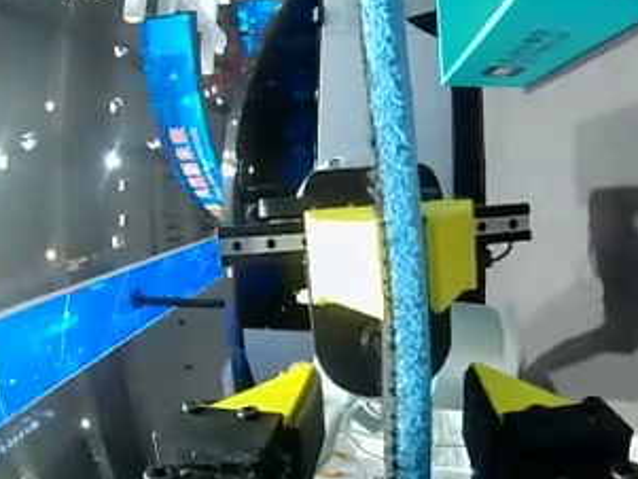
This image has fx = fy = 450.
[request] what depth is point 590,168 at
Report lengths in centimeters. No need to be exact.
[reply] 45 centimeters.
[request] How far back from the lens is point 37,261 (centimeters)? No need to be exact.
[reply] 534 centimeters.
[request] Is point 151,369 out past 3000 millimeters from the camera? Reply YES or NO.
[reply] YES.
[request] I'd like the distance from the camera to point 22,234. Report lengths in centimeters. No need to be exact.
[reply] 509 centimeters.
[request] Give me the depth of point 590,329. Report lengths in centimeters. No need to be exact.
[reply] 46 centimeters.
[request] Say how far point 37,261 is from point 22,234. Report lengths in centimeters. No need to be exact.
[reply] 45 centimeters.
